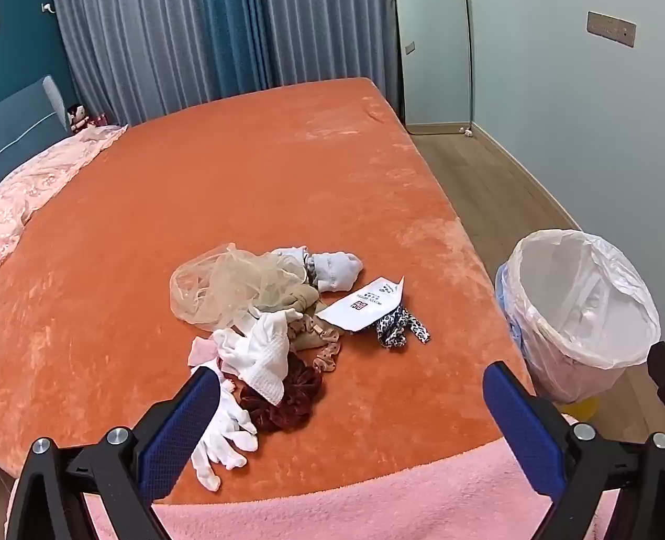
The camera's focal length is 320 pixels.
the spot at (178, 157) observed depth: 91.4 centimeters
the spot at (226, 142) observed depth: 92.2 centimeters
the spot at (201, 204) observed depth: 65.5 centimeters
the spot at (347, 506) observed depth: 22.5 centimeters
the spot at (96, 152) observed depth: 128.4 centimeters
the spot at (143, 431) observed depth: 7.1 centimeters
